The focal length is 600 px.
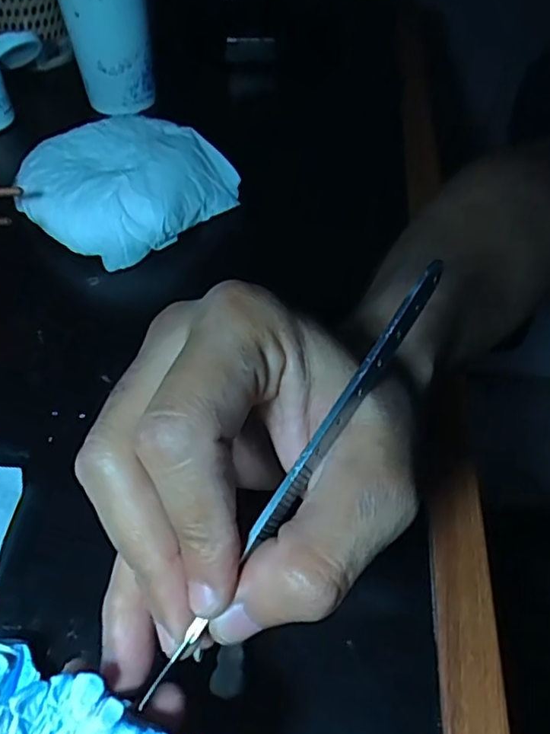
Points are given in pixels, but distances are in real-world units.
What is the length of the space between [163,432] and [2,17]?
0.529 metres

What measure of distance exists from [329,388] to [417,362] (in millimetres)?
55

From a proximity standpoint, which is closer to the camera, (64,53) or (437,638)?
(437,638)

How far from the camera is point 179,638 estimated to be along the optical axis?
153mm

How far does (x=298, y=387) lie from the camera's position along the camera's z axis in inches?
6.58

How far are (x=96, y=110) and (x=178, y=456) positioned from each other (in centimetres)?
45.1

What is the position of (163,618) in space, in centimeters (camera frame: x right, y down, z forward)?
(-2.8, 6.4, 15.4)

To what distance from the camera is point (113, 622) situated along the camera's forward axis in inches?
6.39

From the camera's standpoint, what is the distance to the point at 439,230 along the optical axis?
0.941 feet

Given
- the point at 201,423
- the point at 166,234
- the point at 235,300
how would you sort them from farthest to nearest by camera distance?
the point at 166,234 → the point at 235,300 → the point at 201,423

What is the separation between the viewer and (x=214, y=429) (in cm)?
14.1

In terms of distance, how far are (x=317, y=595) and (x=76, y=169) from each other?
1.095 feet

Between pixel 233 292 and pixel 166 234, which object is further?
pixel 166 234

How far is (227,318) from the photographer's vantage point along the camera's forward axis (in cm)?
15.8

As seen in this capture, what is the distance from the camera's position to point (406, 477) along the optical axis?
16.5 cm

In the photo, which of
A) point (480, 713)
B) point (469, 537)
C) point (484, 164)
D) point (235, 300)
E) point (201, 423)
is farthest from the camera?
point (484, 164)

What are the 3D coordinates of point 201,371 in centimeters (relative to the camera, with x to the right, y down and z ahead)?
(-1.8, 0.1, 14.8)

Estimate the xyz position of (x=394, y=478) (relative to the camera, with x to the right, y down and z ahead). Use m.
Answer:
(0.032, 0.030, 0.163)

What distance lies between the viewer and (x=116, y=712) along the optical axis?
0.481 ft

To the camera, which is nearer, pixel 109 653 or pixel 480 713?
pixel 109 653

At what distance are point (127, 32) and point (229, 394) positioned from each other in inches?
15.95

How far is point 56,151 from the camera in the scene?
0.401m
